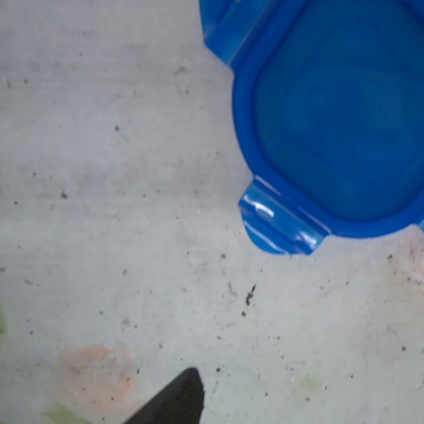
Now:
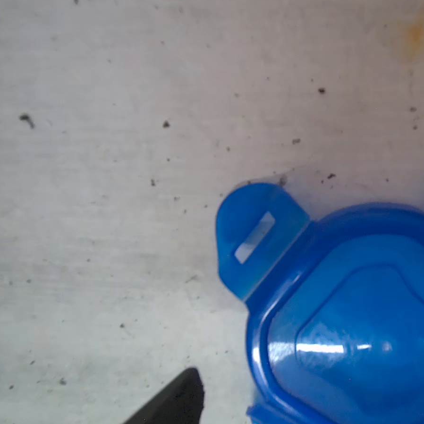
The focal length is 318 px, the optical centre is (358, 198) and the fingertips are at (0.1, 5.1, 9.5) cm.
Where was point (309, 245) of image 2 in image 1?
out of view
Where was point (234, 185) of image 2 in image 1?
out of view
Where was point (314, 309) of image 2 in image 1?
[297, 72]
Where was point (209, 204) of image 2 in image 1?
out of view
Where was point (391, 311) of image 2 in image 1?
[369, 74]
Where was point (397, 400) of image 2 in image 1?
[382, 179]
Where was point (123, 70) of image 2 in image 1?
out of view
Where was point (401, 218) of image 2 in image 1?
out of view
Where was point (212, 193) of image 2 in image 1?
out of view
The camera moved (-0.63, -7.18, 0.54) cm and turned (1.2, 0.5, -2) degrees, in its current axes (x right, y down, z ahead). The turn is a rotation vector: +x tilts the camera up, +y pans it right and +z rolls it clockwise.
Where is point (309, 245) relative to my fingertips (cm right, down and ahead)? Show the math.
Same point in image 1: out of view, so can't triangulate
Depth ≈ 10.2 cm
Right of the camera = (x − centre x) × depth ÷ focal length = (309 − 358) × 10.2 ÷ 318 = -1.6 cm
Down from the camera = (y − centre y) × depth ÷ focal length = (245 − 198) × 10.2 ÷ 318 = 1.5 cm
Offset = (right, down, depth) − fingertips = (-1.6, 1.5, 10.2) − (0.1, 5.1, 9.5) = (-1.7, -3.6, 0.7) cm
Between the fingers? no
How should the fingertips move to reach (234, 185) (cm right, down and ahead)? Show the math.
Same point in image 1: out of view, so can't triangulate
Depth ≈ 10.6 cm
Right of the camera = (x − centre x) × depth ÷ focal length = (234 − 358) × 10.6 ÷ 318 = -4.1 cm
Down from the camera = (y − centre y) × depth ÷ focal length = (185 − 198) × 10.6 ÷ 318 = -0.4 cm
Offset = (right, down, depth) − fingertips = (-4.1, -0.4, 10.6) − (0.1, 5.1, 9.5) = (-4.2, -5.5, 1.1) cm
Between the fingers? no
